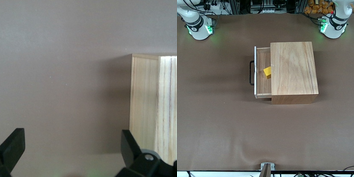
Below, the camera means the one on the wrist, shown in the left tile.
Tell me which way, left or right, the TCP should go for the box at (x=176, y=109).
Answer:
right
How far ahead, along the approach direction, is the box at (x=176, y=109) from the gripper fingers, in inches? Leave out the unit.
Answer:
10.5
